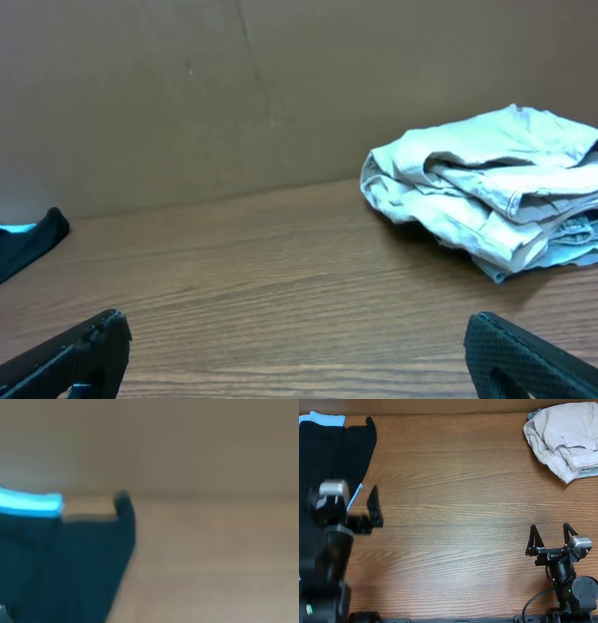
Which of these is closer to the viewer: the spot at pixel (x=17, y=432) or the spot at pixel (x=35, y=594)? the spot at pixel (x=35, y=594)
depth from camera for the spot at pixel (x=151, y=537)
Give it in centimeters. about 59.8 cm
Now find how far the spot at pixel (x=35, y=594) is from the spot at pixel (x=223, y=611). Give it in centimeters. about 23.9 cm
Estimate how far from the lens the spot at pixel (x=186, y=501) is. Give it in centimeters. about 66.1 cm
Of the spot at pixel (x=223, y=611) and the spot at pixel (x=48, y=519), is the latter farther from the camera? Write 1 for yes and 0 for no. 1
